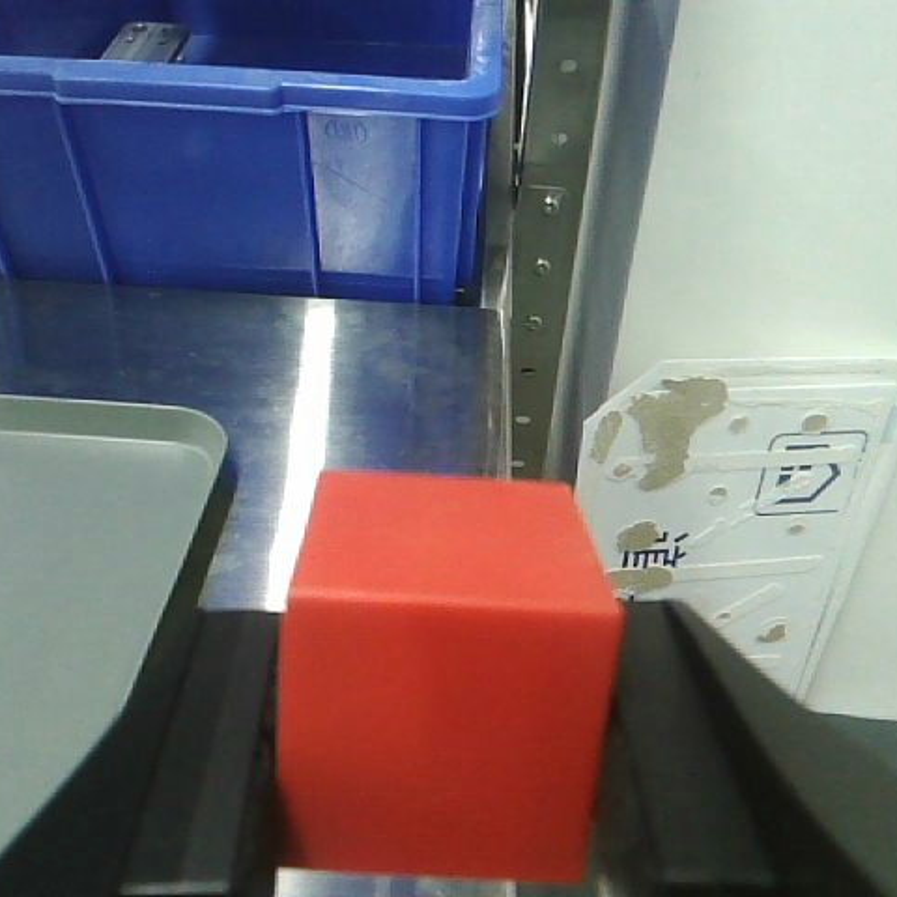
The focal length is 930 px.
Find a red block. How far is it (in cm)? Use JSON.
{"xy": [455, 617], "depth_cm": 8.9}
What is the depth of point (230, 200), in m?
0.56
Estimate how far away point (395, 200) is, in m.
0.55
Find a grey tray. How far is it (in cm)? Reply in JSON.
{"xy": [14, 533], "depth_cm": 40.6}
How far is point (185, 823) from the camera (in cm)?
7.7
